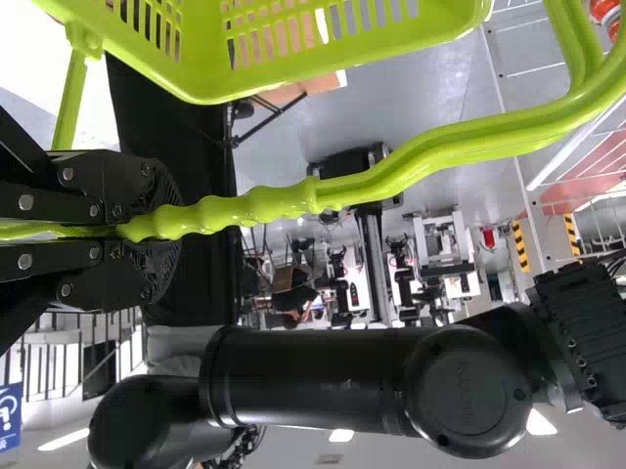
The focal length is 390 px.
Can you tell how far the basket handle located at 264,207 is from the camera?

14.7 centimetres, roughly.

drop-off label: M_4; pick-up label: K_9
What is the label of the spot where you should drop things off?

M_4

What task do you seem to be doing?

I seem to be holding or moving a shopping basket by its handle.

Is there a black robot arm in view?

Yes, a black robot arm is in view.

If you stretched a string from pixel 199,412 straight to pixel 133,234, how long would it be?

It comes to 20.9 centimetres.

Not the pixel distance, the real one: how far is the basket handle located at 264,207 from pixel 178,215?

Around 3.6 centimetres, point to point.

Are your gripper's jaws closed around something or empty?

They are closed around a bright green handle.

